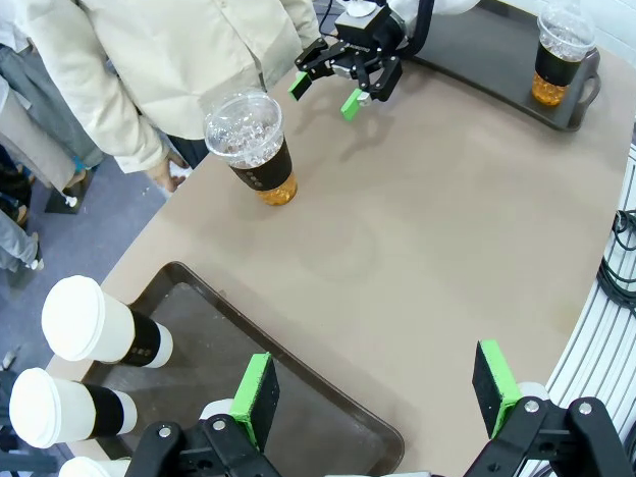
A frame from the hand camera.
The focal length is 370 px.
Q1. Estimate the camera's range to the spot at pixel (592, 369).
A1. 459 mm

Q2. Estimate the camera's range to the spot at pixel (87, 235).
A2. 1720 mm

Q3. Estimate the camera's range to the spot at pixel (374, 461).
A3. 362 mm

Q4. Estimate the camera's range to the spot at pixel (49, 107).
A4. 1479 mm

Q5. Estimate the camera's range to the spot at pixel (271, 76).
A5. 669 mm

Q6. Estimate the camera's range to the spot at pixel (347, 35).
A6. 445 mm

